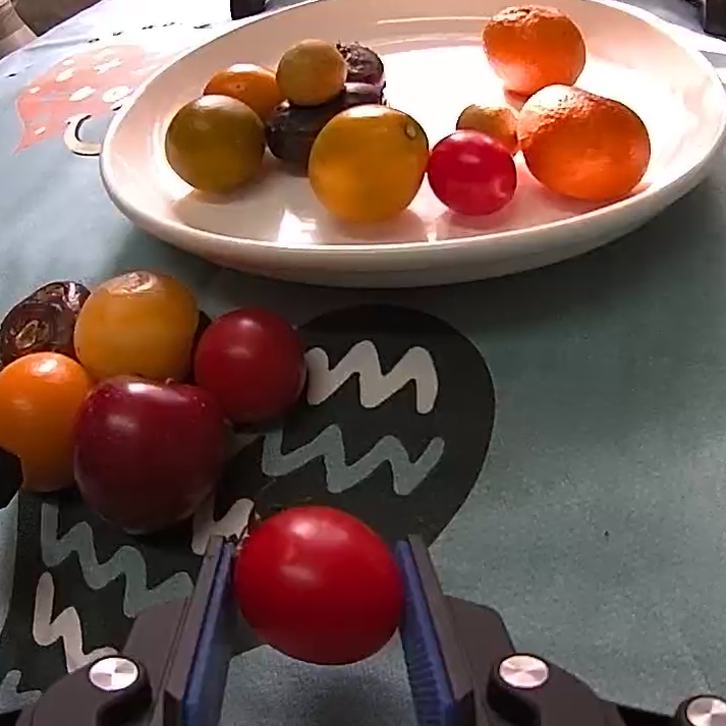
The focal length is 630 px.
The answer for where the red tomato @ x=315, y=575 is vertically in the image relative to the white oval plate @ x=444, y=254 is down.
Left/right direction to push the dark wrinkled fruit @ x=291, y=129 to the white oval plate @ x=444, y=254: right.
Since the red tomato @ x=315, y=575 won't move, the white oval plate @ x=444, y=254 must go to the left in the image to meet it.
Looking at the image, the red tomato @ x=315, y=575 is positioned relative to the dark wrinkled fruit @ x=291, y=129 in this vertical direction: down.
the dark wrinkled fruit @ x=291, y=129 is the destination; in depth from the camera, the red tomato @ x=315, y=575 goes farther
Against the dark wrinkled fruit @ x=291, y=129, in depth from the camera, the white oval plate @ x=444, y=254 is closer.
